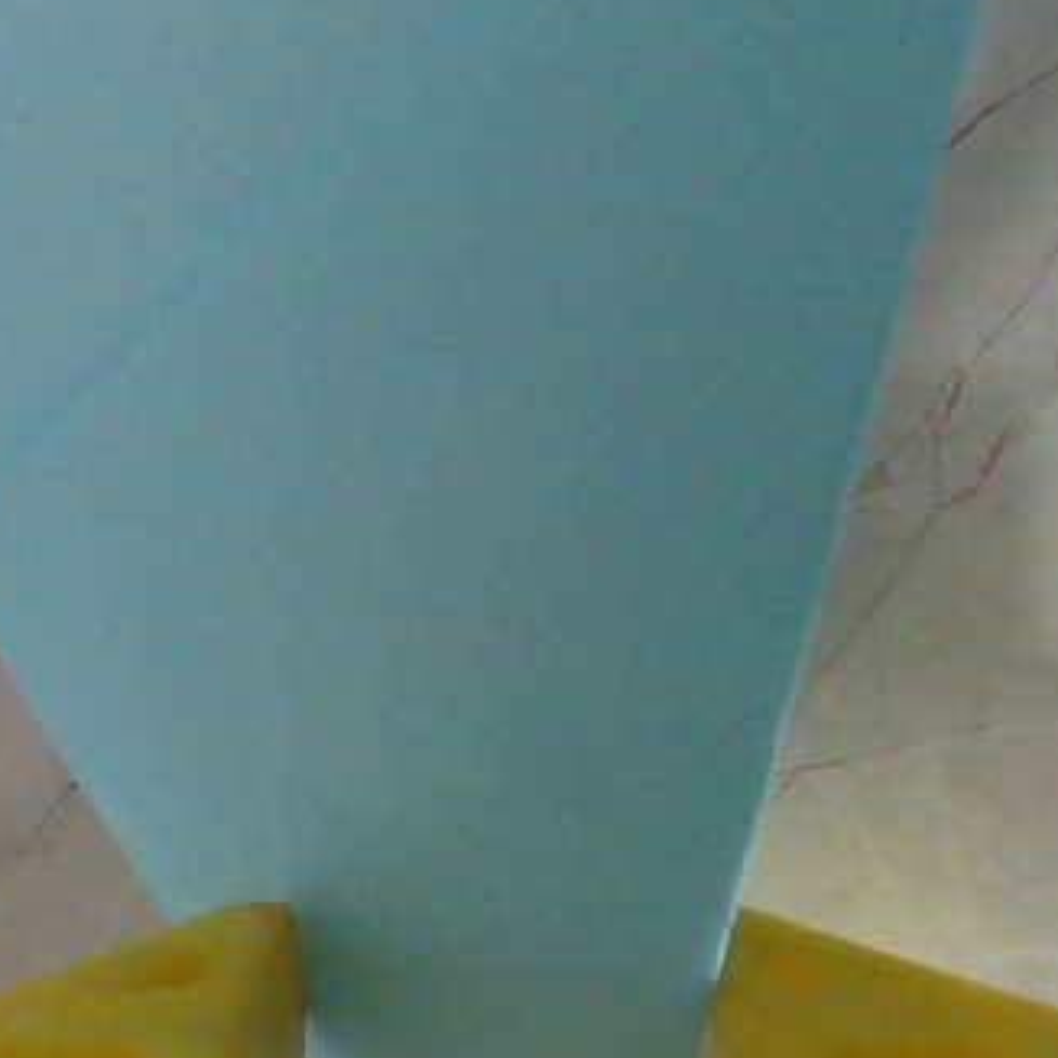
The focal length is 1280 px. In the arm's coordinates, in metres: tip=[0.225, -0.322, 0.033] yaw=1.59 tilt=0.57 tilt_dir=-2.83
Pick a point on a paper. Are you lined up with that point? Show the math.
Paper: pixel (365, 144)
Where the gripper would land: (488, 953)
Gap right in the image ≈ -0.010 m
Gap up in the image ≈ 0.065 m
Image right, in the arm's axes = (cos(yaw), sin(yaw)) = (cos(1.59), sin(1.59)) = (-0.019, 1.000)
Image up, in the arm's axes = (-sin(yaw), cos(yaw)) = (-1.000, -0.019)
Move = gap right × image right + gap up × image up = -0.010 × (-0.019, 1.000) + 0.065 × (-1.000, -0.019) = (-0.065, -0.011) m
New position = tip + move = (0.225, -0.322) + (-0.065, -0.011) = (0.160, -0.333) m
Distance to move = √((-0.065)² + (-0.011)²) = 0.066 m
Lined up (within 0.02 m)? 0.066 ≥ 0.02, so no
